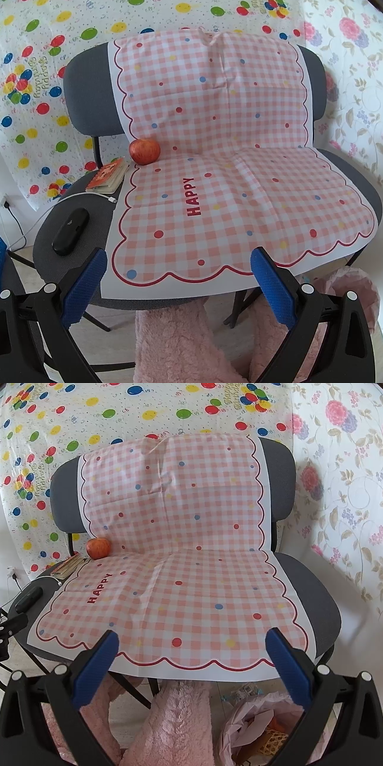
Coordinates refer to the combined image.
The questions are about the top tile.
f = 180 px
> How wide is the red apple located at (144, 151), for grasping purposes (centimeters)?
8.3 centimeters
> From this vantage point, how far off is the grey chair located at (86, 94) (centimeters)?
38.7 centimeters
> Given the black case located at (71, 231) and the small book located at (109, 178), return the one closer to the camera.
The black case
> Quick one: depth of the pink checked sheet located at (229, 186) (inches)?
13.4 inches
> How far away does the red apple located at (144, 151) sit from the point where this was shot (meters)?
0.444 meters
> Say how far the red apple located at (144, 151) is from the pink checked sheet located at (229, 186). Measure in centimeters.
22.9 centimeters
